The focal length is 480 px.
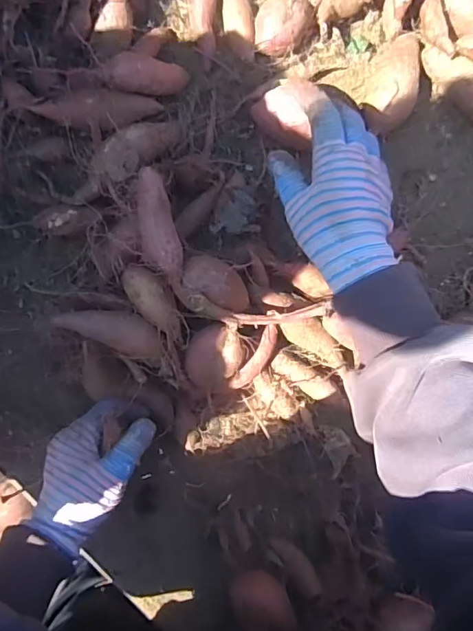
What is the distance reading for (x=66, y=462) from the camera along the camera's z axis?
39.6 centimetres

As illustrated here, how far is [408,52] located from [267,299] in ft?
0.882

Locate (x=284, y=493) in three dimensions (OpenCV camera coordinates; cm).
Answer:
(5.0, 18.5, 50.3)

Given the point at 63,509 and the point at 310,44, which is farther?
the point at 310,44

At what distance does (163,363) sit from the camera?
0.417 m

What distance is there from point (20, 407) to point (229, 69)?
1.223 ft

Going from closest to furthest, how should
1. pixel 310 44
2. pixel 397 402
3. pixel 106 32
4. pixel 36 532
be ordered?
1. pixel 397 402
2. pixel 36 532
3. pixel 106 32
4. pixel 310 44

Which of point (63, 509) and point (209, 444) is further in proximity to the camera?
point (209, 444)

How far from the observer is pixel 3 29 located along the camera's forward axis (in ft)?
1.304

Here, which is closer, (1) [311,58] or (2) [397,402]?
(2) [397,402]

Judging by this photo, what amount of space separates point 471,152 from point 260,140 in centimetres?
23.3

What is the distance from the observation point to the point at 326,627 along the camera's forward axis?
1.563 feet

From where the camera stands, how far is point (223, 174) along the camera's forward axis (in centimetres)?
45.7

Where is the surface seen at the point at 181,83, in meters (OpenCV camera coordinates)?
(-0.051, -0.216, 0.451)

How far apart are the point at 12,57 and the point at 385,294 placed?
0.365 m

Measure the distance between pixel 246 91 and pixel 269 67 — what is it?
0.102 feet

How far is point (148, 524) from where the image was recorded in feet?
1.576

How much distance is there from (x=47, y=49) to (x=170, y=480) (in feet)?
1.349

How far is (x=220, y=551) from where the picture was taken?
49.0 cm

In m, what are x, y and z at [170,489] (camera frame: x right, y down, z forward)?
(-0.065, 0.173, 0.482)

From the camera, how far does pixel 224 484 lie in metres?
0.488

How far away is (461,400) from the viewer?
11.79 inches

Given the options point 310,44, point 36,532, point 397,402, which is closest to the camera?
point 397,402
